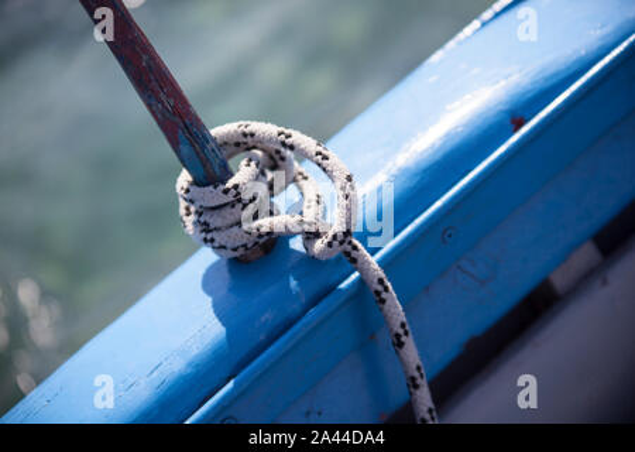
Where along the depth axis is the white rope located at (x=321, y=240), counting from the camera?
38 cm
